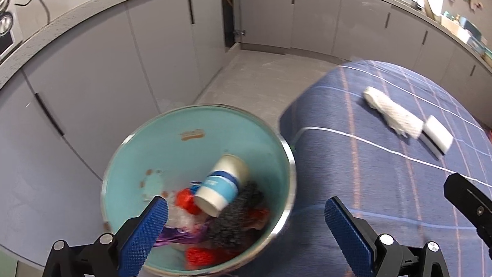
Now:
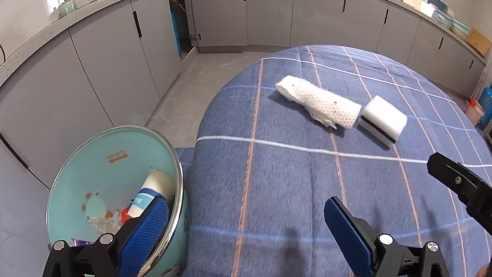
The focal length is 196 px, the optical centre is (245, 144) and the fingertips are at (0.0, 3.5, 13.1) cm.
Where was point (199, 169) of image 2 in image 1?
[314, 154]
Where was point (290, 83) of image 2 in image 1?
[375, 93]
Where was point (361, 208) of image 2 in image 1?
[424, 201]
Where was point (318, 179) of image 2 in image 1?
[398, 174]
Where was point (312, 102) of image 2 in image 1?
[391, 113]
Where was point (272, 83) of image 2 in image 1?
[355, 90]
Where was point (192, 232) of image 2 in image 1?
[313, 210]
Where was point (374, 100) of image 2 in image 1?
[430, 119]
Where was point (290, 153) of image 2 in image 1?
[379, 152]
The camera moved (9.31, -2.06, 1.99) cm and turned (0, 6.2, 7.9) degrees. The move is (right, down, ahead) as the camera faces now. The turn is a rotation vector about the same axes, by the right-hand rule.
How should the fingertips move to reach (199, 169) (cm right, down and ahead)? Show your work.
In image 1: (314, 154)
Lens distortion: small
Corrected for the turn = (314, 154) rotated by (0, -6.2, -7.9) degrees = (292, 146)
Parallax in x = 292 - 199 = 93 px
Pixels from centre = 292 - 245 = 47 px
Depth = (focal length * move right - pixels from centre * move ahead) / parallax = (196 * 9.31 - 47 * 1.99) / 93 = (1824.76 - 93.53) / 93 = 1731.23 / 93 = 18.6 cm
Right of the camera = (x - centre x) * depth / focal length = (199 - 245) * 18.6 / 196 = -4.4 cm
Down from the camera = (y - centre y) * depth / focal length = (169 - 144) * 18.6 / 196 = 2.4 cm
From the fingertips = (right, down, depth) - fingertips = (-4.4, 2.4, 18.6) - (0.0, 3.5, 13.1) = (-4.4, -1.1, 5.5) cm
Between the fingers? no
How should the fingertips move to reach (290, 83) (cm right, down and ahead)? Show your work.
In image 1: (375, 93)
Lens distortion: too large to triangulate
Depth by eye ≈ 23.0 cm
Right of the camera ≈ 5.6 cm
Down from the camera ≈ -7.5 cm
From the fingertips = (right, down, depth) - fingertips = (5.6, -7.5, 23.0) - (0.0, 3.5, 13.1) = (5.6, -11.0, 9.9) cm
Between the fingers? no
